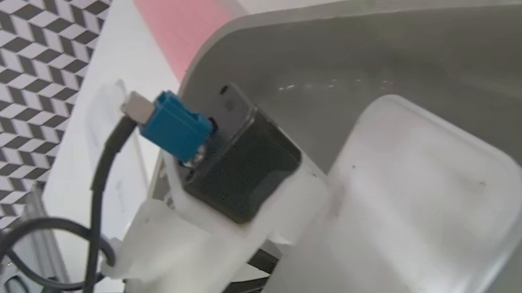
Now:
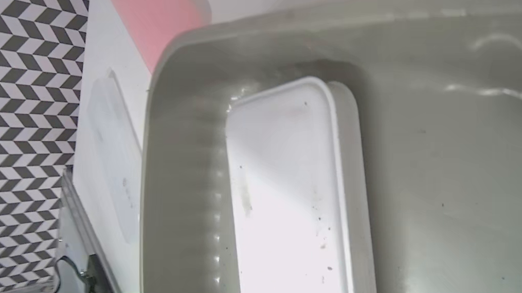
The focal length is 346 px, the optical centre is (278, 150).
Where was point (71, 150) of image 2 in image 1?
[47, 165]
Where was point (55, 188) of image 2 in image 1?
[18, 205]
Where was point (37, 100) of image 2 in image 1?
[24, 105]
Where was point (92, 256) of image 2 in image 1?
[50, 278]
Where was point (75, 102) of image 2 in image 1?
[64, 115]
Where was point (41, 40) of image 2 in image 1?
[46, 46]
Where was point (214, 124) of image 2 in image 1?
hidden
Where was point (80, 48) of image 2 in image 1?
[83, 61]
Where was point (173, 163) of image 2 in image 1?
hidden
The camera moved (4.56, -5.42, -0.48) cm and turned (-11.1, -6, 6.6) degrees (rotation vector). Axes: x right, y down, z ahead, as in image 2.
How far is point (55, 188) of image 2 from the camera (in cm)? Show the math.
Same point in image 1: (18, 205)
Lens distortion: small
Corrected for the turn = (18, 205) rotated by (11.1, 6, -6.6) degrees = (78, 161)
Disparity in y = 161 - 188 = -27 px
Pixels from centre = 161 - 150 = 11 px
Depth = (focal length * move down - pixels from centre * move ahead) / disparity = (346 * (-5.42) - 11 * (-0.48)) / (-27) = (-1875.32 - (-5.28)) / (-27) = -1870.04 / (-27) = 69.3 cm
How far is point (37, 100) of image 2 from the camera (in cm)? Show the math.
Same point in image 1: (24, 105)
Lens distortion: small
Corrected for the turn = (24, 105) rotated by (11.1, 6, -6.6) degrees = (61, 67)
Disparity in y = 67 - 100 = -33 px
Pixels from centre = 67 - 150 = -83 px
Depth = (focal length * move down - pixels from centre * move ahead) / disparity = (346 * (-5.42) - (-83) * (-0.48)) / (-33) = (-1875.32 - 39.84) / (-33) = -1915.16 / (-33) = 58.0 cm
